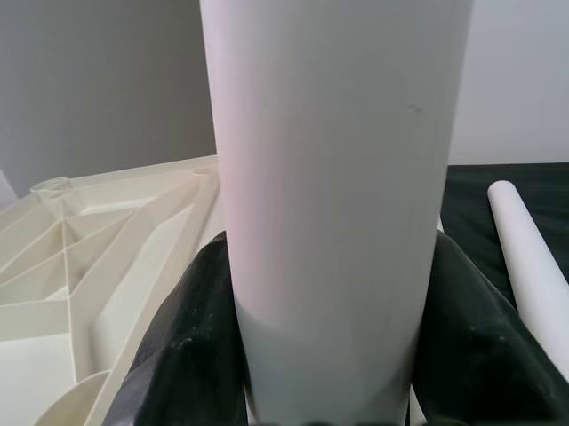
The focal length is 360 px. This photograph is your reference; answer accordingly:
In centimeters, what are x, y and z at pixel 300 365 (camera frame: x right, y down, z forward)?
(0.3, 2.7, 6.2)

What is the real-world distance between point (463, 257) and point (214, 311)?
4.7 centimetres

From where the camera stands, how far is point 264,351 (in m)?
0.064

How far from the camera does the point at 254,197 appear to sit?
5.7 cm

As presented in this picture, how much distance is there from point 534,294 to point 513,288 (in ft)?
0.064

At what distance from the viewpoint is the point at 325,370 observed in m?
0.061

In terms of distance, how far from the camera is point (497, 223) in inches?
13.63

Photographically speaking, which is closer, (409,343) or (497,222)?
(409,343)

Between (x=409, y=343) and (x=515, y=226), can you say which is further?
(x=515, y=226)

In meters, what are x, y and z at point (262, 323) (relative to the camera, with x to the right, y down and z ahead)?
(-0.004, 0.020, 0.061)

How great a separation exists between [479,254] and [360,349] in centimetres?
30.6

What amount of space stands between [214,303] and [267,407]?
0.026 metres

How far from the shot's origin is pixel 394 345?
62 mm

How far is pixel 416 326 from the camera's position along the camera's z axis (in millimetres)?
63

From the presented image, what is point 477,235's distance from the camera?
34.6 cm

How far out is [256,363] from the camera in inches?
2.61

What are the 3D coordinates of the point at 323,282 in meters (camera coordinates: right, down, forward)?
(0.006, 0.012, 0.056)

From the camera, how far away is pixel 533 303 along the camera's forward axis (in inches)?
9.41

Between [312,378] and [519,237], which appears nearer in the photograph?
[312,378]

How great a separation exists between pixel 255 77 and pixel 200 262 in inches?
1.42
